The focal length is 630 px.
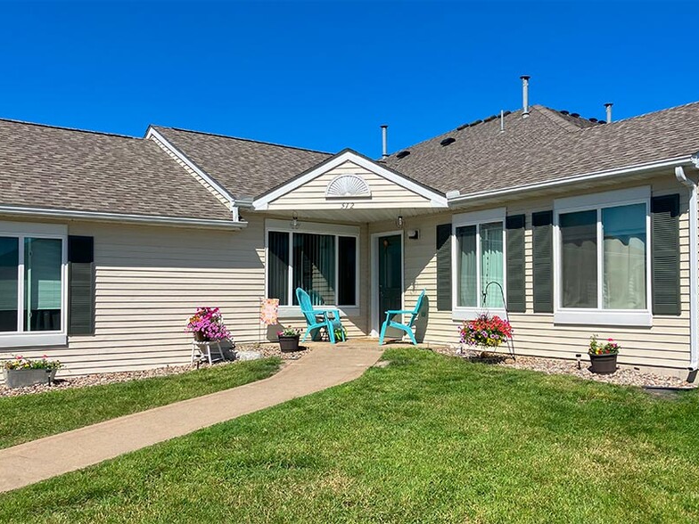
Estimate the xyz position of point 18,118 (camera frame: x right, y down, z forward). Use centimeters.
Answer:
(-674, -291, 1297)

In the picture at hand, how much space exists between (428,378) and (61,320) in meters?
5.81

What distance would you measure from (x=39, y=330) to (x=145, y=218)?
2320 millimetres

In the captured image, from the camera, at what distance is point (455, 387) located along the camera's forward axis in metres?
7.43

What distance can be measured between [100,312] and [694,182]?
8.85 meters

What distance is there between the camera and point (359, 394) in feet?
23.6

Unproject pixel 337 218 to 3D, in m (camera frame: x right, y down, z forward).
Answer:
(-0.24, -0.86, 12.52)

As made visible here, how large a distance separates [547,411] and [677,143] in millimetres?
4538

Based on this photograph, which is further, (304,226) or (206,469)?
(304,226)

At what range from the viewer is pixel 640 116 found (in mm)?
11289

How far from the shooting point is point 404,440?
210 inches

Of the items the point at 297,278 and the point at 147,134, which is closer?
the point at 297,278

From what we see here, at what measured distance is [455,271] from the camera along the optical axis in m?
11.2

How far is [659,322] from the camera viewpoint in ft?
26.9

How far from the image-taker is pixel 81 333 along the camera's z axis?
9951 mm

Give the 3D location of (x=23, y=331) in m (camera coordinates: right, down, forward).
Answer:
(-4.87, 1.05, 9.52)

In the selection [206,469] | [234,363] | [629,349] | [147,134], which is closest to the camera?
[206,469]

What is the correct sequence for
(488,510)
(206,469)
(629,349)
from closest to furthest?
(488,510), (206,469), (629,349)

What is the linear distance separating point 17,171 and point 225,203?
3422 millimetres

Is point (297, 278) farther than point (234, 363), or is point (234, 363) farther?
point (297, 278)

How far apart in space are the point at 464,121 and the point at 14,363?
42.2 feet

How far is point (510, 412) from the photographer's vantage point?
6.21 meters

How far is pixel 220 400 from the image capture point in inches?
290
